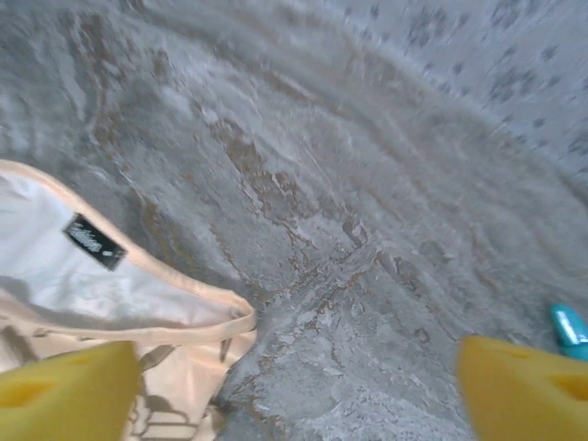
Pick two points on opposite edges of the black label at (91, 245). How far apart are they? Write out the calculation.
Actual span ≈ 1.5 cm
Edges: (86, 253), (101, 233)
Apparent span = √((101 − 86)² + (253 − 233)²) = 25 px
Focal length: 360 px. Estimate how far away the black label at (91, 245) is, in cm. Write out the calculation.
Depth = focal length × actual span ÷ apparent span = 360 × 1.5 ÷ 25 = 21.6 cm
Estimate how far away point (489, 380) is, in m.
0.08
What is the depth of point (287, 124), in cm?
34.0
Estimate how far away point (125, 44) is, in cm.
32.3
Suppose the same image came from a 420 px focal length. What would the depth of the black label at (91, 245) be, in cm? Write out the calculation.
Depth = focal length × actual span ÷ apparent span = 420 × 1.5 ÷ 25 = 25.2 cm
